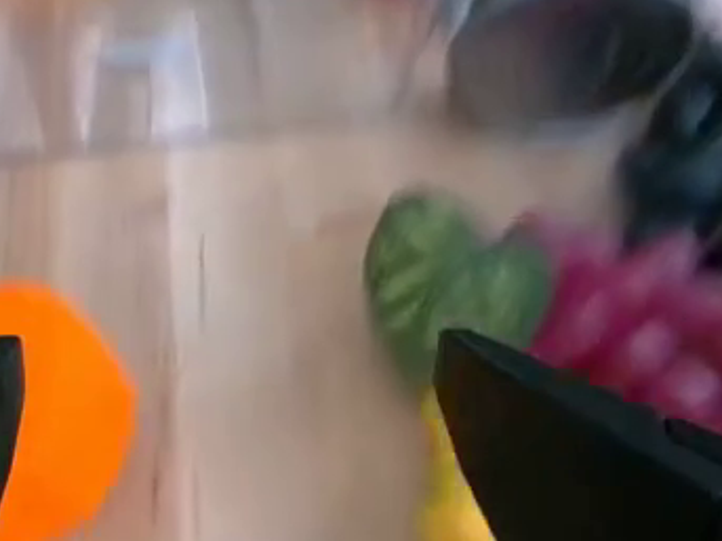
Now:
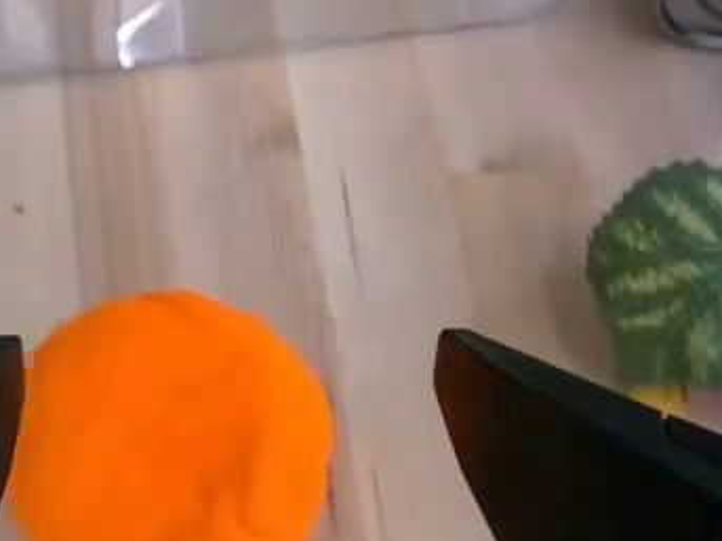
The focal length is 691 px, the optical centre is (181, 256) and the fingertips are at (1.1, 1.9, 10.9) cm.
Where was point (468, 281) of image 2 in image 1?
[292, 314]
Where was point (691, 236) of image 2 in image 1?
[416, 249]
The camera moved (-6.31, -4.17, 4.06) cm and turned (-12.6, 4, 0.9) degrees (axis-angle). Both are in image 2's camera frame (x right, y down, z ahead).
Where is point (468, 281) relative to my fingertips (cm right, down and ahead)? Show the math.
Same point in image 1: (292, 314)
Lens distortion: small
Corrected for the turn = (292, 314) rotated by (12.6, -4, -0.9) degrees = (243, 160)
Parallax in x = 243 - 468 = -225 px
Pixels from centre = 243 - 181 = 62 px
Depth = (focal length * move right - pixels from centre * move ahead) / parallax = (691 * (-6.31) - 62 * 4.06) / (-225) = (-4360.21 - 251.72) / (-225) = -4611.93 / (-225) = 20.5 cm
Right of the camera = (x - centre x) * depth / focal length = (468 - 181) * 20.5 / 691 = 8.5 cm
Down from the camera = (y - centre y) * depth / focal length = (281 - 256) * 20.5 / 691 = 0.7 cm
Offset = (right, down, depth) - fingertips = (8.5, 0.7, 20.5) - (1.1, 1.9, 10.9) = (7.4, -1.2, 9.6) cm
Would closing now pinch that exact spot? no
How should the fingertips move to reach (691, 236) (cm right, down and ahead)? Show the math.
Same point in image 1: (416, 249)
Lens distortion: small
Corrected for the turn = (416, 249) rotated by (12.6, -4, -0.9) degrees = (367, 93)
Parallax in x = 367 - 691 = -324 px
Pixels from centre = 367 - 181 = 186 px
Depth = (focal length * move right - pixels from centre * move ahead) / parallax = (691 * (-6.31) - 186 * 4.06) / (-324) = (-4360.21 - 755.16) / (-324) = -5115.37 / (-324) = 15.8 cm
Right of the camera: about 11.8 cm
Down from the camera: about -0.4 cm
Offset = (right, down, depth) - fingertips = (11.8, -0.4, 15.8) - (1.1, 1.9, 10.9) = (10.7, -2.3, 4.9) cm
Would closing now pinch that exact spot? no
